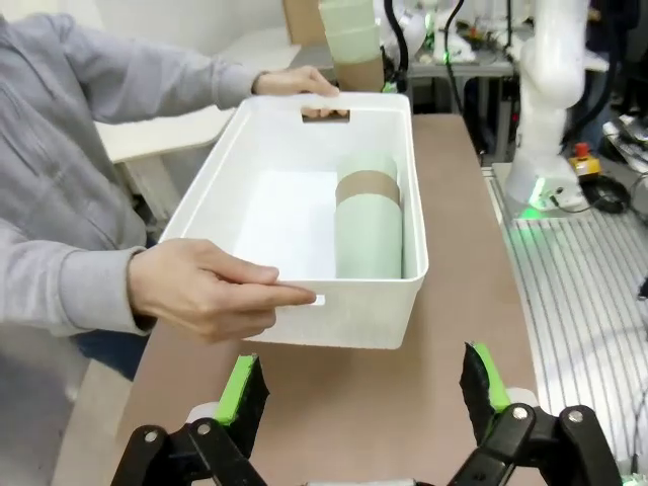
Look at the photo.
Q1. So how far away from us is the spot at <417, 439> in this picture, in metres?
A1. 0.399 m

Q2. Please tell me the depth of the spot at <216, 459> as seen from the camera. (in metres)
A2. 0.078 m

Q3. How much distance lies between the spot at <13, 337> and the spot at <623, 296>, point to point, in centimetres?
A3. 317.0 cm

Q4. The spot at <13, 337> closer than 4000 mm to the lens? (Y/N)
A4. Y

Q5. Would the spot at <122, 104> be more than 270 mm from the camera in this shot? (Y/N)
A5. Y

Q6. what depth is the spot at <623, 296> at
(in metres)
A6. 0.604 m

